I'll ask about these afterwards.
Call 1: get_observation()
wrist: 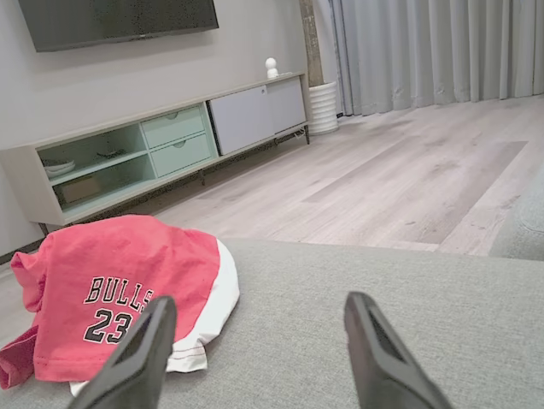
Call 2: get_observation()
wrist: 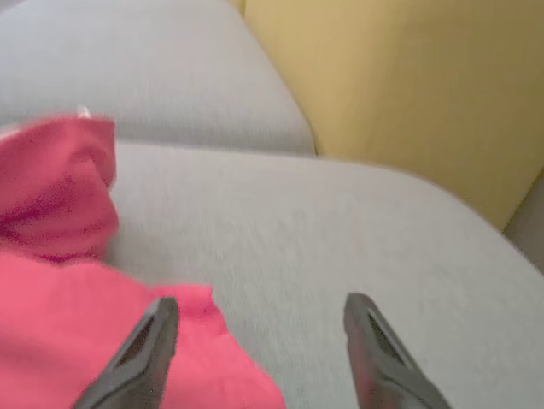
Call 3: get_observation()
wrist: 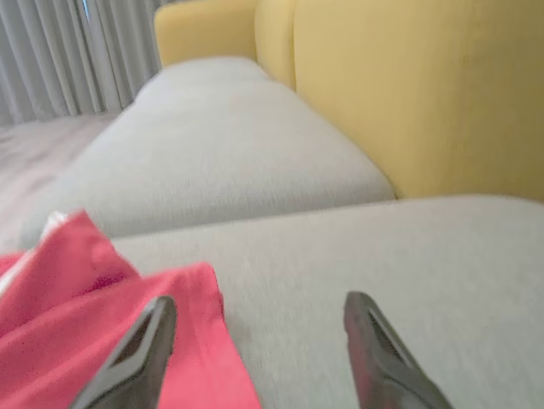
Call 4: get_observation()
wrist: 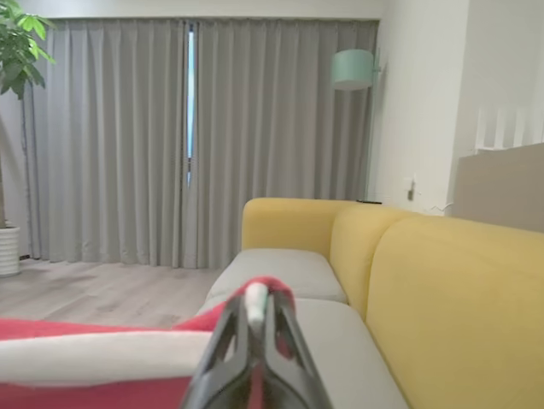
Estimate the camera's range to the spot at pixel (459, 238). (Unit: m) Somewhere near 0.91 metres.
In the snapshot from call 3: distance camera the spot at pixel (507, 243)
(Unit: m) Its depth is about 0.34 metres.
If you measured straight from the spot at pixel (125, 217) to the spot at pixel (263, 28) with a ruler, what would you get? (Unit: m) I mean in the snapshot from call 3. It comes to 1.88 metres.
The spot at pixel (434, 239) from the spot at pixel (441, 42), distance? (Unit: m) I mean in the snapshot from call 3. It's about 0.30 metres.
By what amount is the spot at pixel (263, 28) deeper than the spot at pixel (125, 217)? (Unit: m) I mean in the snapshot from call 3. Something like 1.66 metres.
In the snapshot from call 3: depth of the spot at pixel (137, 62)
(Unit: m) 3.44 metres from the camera.
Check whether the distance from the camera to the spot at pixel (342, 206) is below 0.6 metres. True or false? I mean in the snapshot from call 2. true
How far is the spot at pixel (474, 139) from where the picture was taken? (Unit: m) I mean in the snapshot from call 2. The spot at pixel (474, 139) sits about 0.58 metres away.
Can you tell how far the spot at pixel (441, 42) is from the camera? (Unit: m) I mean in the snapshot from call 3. It's roughly 0.54 metres from the lens.
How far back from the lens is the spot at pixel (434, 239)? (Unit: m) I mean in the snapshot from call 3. Maybe 0.35 metres.
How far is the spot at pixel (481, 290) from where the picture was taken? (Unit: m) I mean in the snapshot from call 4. Its depth is about 0.67 metres.
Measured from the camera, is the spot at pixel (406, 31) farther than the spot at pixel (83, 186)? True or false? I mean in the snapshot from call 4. false
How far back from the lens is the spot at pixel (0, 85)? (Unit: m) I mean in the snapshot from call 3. That's 3.35 metres.
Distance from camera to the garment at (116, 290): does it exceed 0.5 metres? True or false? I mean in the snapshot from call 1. false
